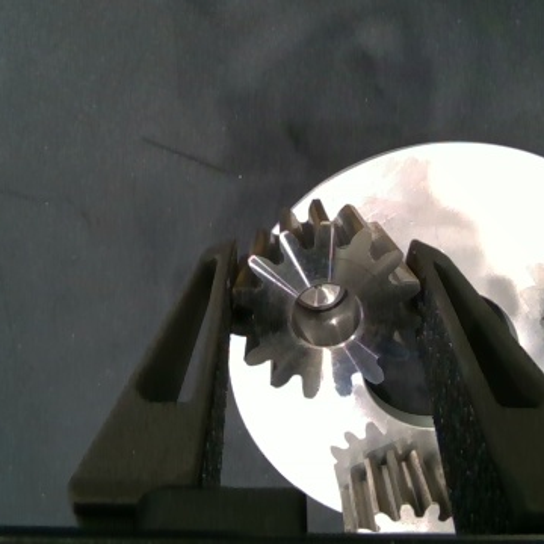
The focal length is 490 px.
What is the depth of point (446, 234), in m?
0.148
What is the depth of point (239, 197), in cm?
15.3
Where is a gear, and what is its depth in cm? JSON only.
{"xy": [331, 293], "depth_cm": 11.3}
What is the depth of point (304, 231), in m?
0.111
